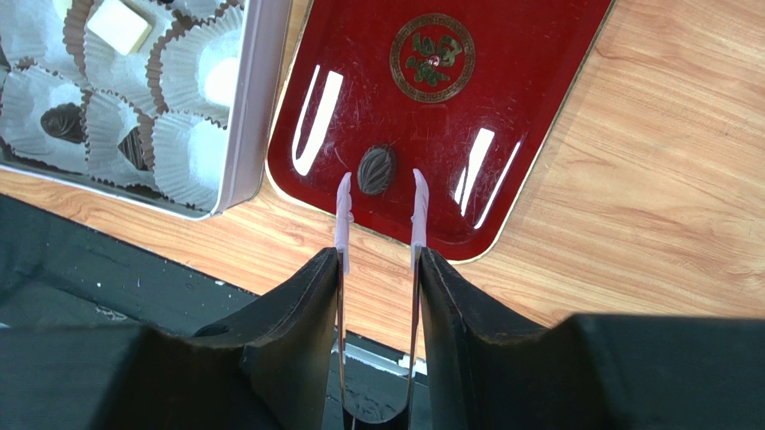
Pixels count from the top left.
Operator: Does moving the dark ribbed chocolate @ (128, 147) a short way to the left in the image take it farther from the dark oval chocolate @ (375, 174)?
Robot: yes
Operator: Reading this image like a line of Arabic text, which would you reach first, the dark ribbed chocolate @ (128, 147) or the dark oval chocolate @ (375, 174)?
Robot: the dark oval chocolate
